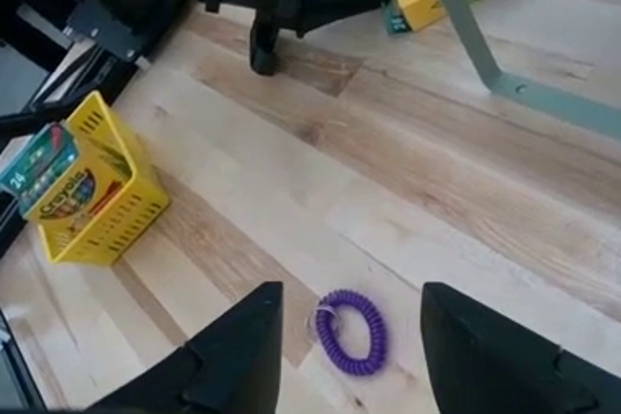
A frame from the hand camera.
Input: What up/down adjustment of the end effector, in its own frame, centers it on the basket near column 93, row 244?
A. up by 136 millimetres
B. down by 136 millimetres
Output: B.
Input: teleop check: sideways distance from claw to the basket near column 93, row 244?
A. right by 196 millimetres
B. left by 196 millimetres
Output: B.
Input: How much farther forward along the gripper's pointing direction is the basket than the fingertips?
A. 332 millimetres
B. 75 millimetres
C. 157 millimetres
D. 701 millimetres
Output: A.
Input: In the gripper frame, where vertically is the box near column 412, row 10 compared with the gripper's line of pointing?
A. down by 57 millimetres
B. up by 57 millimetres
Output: B.
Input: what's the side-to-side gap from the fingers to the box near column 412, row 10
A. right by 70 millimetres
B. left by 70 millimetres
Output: A.
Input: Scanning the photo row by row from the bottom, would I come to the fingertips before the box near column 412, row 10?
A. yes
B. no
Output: A.
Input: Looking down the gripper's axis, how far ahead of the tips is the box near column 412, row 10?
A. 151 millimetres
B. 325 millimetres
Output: B.
